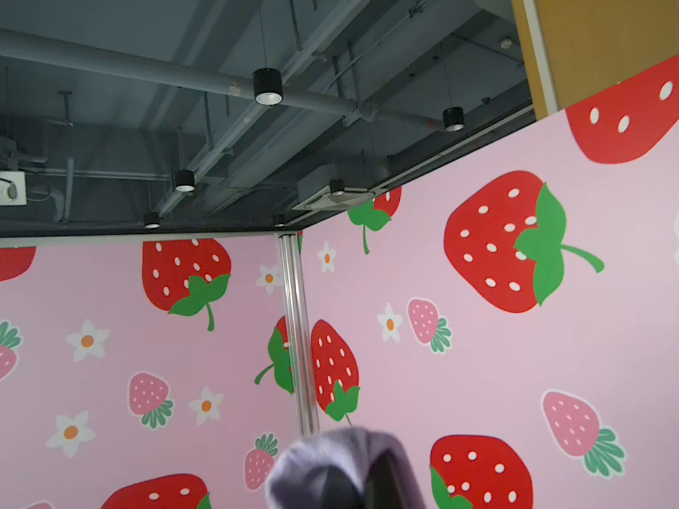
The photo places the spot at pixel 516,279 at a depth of 53 centimeters.
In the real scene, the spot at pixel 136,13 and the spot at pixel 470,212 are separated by 332 centimeters, point to point.
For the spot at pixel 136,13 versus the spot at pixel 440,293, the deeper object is the spot at pixel 136,13.
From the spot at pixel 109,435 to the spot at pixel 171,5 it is 308 centimeters.
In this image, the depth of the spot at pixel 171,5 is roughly 301 centimeters.
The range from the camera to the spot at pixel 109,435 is 75 centimeters.
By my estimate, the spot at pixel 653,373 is 41 centimeters from the camera.
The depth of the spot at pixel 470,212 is 58 centimeters.
